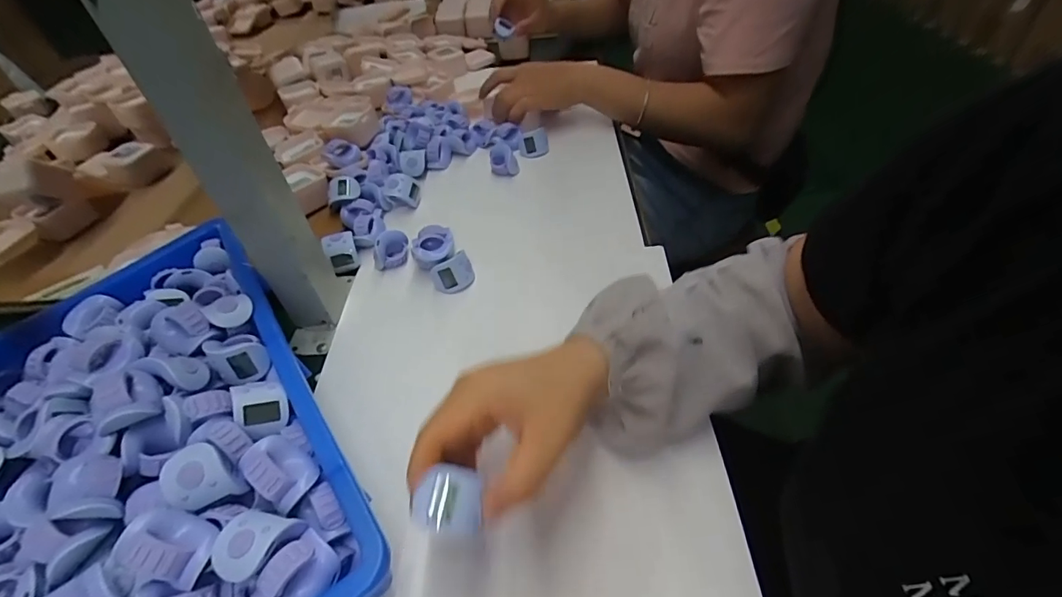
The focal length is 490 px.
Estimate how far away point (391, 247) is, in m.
0.48
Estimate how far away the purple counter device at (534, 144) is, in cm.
63.3
